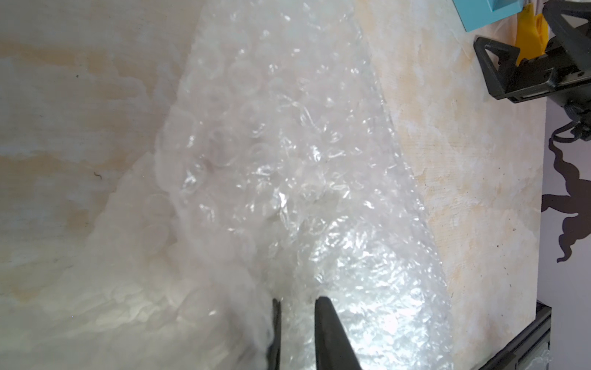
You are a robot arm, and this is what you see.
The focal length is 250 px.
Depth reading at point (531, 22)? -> 37.7 centimetres
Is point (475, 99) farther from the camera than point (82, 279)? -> yep
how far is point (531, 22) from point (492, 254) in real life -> 34.3 centimetres
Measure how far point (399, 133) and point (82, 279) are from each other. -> 27.5 centimetres
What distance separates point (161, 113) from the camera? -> 14.3 centimetres
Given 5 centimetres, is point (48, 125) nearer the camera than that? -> nope
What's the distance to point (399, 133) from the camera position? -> 26.1 centimetres
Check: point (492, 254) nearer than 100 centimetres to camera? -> yep
